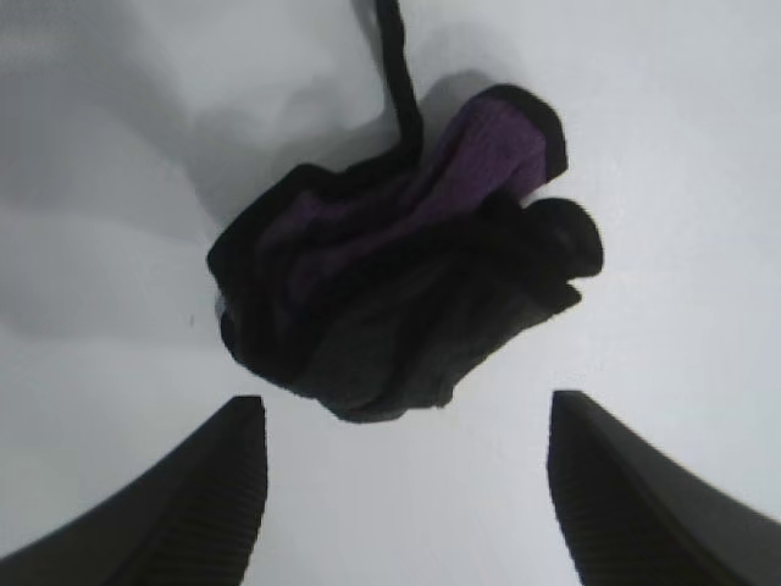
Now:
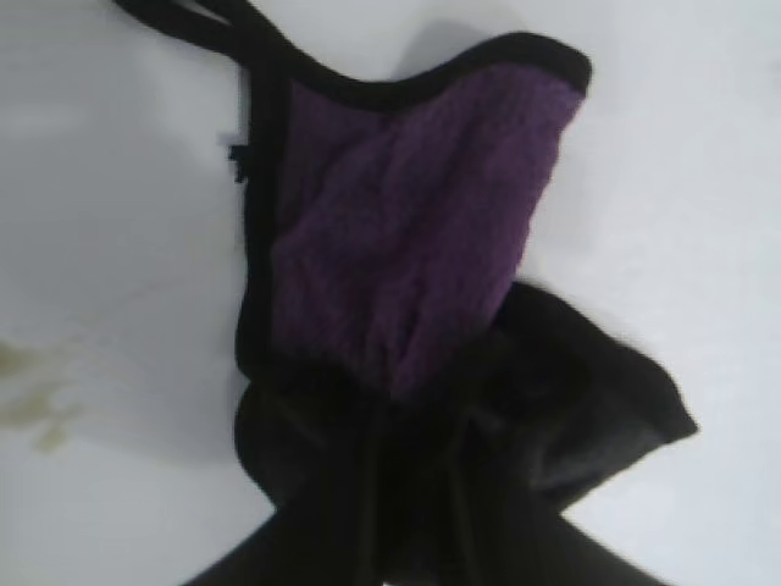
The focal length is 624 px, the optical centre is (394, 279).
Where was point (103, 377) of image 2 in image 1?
out of view
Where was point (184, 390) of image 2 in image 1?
out of view
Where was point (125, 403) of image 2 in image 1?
out of view
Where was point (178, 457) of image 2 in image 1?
out of view
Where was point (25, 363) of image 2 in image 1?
out of view
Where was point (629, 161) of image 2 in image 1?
out of view
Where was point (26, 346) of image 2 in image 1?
out of view
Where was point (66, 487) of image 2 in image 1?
out of view
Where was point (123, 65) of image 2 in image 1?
out of view
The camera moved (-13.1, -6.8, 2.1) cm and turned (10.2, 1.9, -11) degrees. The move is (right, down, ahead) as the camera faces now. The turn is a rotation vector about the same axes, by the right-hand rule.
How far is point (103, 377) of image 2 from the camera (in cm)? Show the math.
Same point in image 1: out of view, so can't triangulate
Depth ~ 16.1 cm
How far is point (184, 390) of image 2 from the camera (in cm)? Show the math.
Same point in image 1: out of view, so can't triangulate
Depth ~ 16.2 cm
